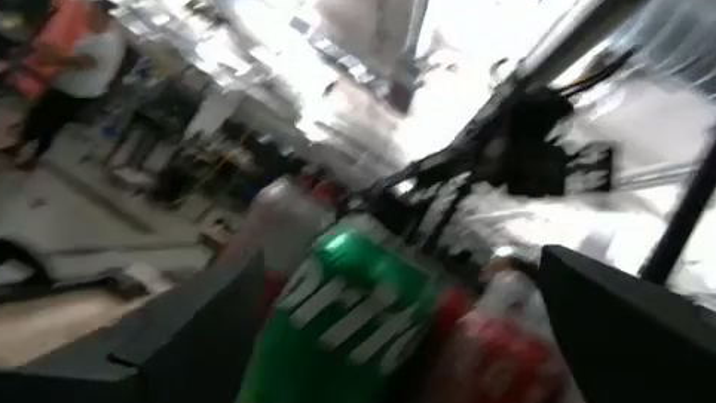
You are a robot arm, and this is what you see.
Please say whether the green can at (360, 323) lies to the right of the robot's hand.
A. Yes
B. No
B. No

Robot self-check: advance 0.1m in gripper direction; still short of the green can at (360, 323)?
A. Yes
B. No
B. No

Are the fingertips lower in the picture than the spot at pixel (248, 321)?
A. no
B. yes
A. no

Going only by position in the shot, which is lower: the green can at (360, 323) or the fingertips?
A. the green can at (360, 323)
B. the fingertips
A. the green can at (360, 323)

